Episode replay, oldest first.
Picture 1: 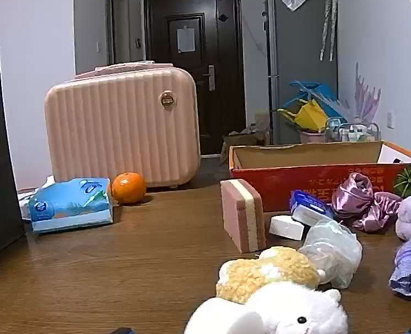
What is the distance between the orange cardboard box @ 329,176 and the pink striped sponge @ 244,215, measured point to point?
19.8 cm
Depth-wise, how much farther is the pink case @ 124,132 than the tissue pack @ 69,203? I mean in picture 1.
16.5 cm
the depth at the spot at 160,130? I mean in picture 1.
79.0 cm
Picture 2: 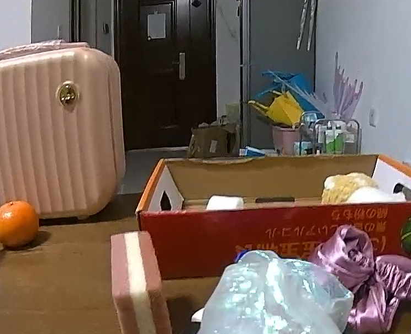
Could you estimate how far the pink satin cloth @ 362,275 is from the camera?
29.6 cm
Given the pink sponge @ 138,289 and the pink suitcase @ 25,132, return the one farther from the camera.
the pink suitcase
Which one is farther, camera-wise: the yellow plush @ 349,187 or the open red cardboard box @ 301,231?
the yellow plush
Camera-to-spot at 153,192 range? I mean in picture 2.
44.8 cm
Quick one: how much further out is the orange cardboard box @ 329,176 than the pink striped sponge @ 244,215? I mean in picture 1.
12.9 cm
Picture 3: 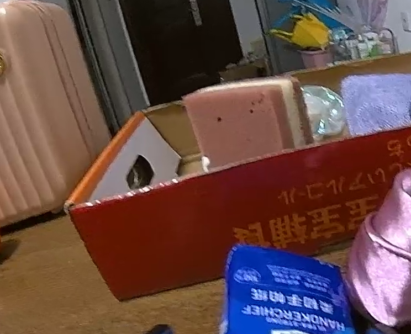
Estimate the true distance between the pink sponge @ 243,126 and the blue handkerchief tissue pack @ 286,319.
12.4 cm
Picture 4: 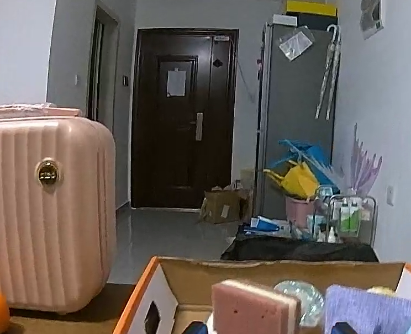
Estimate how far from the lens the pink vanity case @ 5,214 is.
44.3 cm
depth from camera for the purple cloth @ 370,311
33.2 cm
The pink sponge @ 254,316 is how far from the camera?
30.0 cm
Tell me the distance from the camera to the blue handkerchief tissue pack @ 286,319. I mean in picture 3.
14.5 cm
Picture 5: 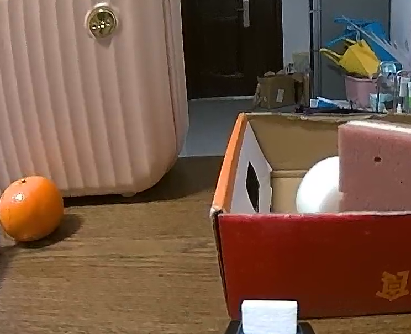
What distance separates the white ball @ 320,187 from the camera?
28.0 cm
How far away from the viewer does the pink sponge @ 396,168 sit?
21.8 cm
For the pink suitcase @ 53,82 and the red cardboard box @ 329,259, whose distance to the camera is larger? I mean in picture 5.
the pink suitcase
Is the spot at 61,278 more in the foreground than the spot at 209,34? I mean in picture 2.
yes
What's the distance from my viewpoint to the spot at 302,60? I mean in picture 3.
275.8 cm
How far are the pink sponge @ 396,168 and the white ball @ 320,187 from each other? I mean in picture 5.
6.9 cm
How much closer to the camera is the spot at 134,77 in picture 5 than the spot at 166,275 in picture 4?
13.6 cm
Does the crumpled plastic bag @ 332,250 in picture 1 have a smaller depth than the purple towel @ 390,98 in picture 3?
no
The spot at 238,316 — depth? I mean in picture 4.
31.0 cm
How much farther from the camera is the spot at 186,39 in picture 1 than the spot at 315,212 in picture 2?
460.8 cm
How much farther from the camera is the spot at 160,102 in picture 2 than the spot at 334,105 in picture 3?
455.0 cm
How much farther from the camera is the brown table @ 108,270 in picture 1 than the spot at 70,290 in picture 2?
10.3 cm
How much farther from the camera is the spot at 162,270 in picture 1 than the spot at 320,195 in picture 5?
19.0 cm
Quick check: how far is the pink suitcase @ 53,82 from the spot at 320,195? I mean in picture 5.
26.3 cm
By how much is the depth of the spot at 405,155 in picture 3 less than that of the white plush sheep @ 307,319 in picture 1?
6.5 cm
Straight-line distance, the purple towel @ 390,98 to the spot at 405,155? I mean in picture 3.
7.3 cm
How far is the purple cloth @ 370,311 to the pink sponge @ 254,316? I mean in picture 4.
11.6 cm
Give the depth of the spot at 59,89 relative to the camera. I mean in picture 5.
37.0 cm
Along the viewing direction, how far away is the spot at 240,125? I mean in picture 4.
472.0 cm
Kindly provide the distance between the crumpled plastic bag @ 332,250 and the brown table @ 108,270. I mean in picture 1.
26.8 cm
